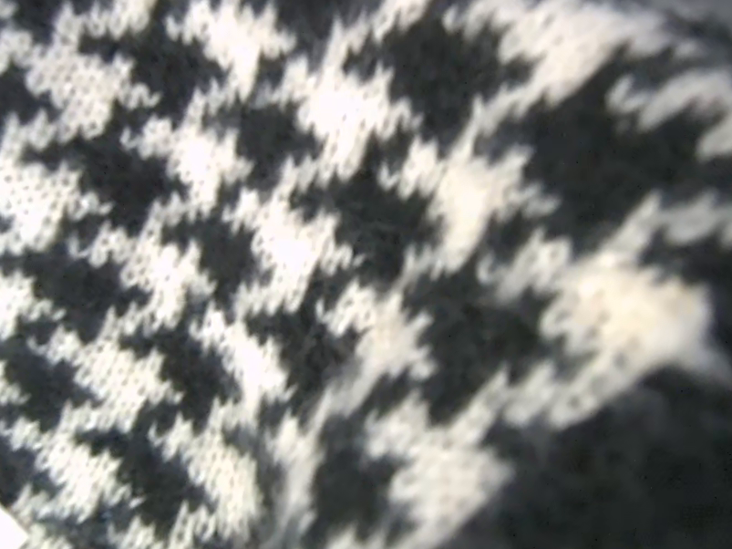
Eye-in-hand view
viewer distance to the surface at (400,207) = 3.3 inches
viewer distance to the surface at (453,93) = 3.4 inches
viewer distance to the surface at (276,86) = 3.8 inches
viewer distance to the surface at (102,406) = 4.3 inches
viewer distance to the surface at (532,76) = 3.2 inches
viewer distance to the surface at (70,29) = 4.5 inches
